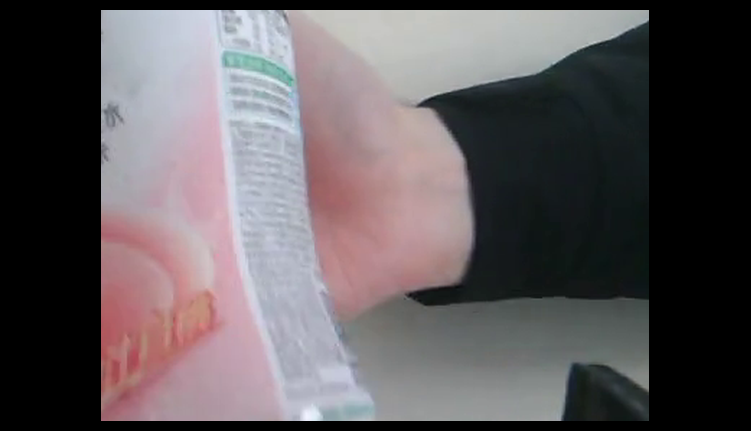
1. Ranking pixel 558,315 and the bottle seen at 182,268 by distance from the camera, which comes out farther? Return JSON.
{"estimate": "pixel 558,315"}
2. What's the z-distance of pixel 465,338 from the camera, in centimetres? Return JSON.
{"estimate_cm": 34.1}
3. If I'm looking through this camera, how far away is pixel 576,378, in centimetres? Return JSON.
{"estimate_cm": 11.8}
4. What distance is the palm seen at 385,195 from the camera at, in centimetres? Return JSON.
{"estimate_cm": 18.4}
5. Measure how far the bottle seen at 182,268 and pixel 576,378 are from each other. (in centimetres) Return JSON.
{"estimate_cm": 6.6}
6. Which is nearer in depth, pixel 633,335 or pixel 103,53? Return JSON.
{"estimate": "pixel 103,53"}
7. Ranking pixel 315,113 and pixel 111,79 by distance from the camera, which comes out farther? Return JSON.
{"estimate": "pixel 315,113"}
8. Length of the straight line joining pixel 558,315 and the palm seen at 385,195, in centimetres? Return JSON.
{"estimate_cm": 20.7}
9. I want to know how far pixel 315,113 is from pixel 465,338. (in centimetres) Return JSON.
{"estimate_cm": 19.6}
